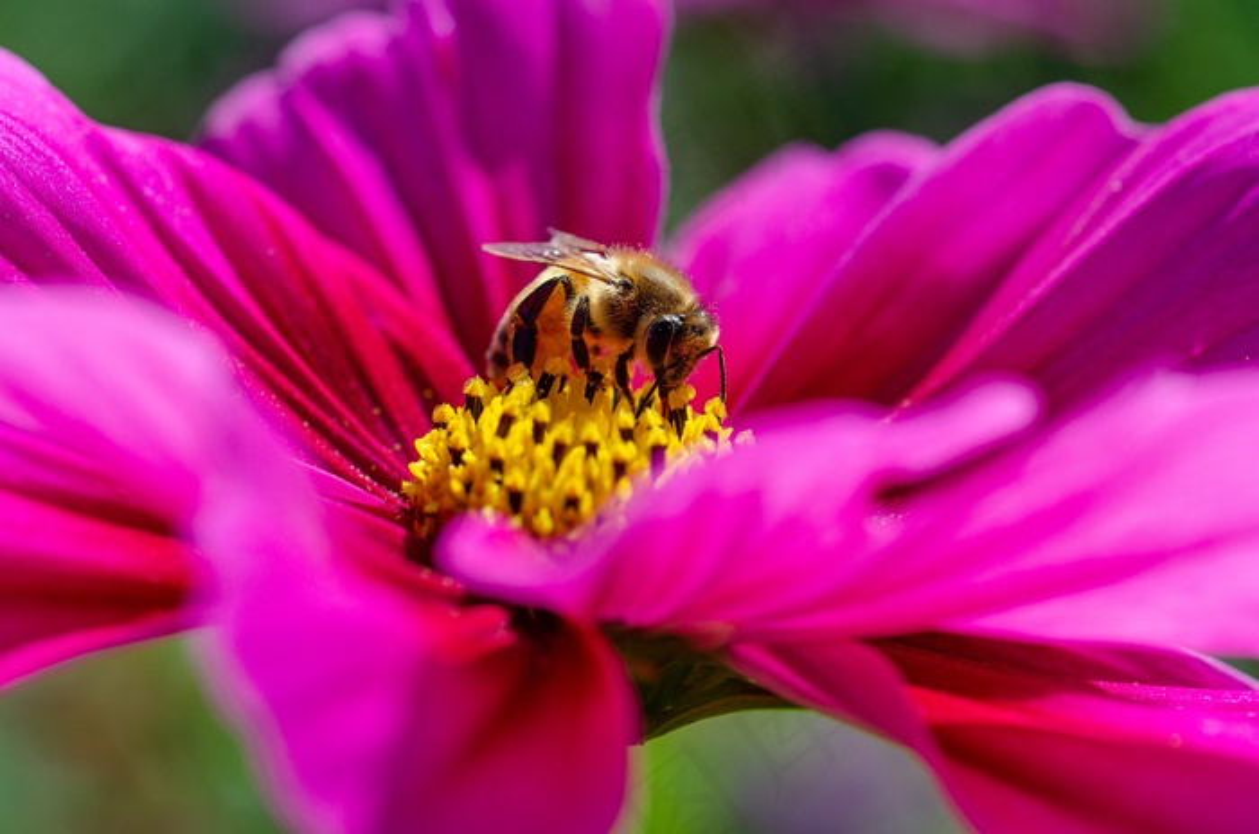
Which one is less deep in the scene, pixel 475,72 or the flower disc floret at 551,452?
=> The flower disc floret at 551,452 is in front.
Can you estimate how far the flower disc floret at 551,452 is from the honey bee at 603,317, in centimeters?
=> Just about 1.2 centimeters.
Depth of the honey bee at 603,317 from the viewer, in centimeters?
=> Roughly 14.3 centimeters from the viewpoint.
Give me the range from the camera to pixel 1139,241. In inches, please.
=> Somewhere near 5.5 inches.
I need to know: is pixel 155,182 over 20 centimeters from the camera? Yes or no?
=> no
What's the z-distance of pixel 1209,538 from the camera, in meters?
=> I'd say 0.106 meters.
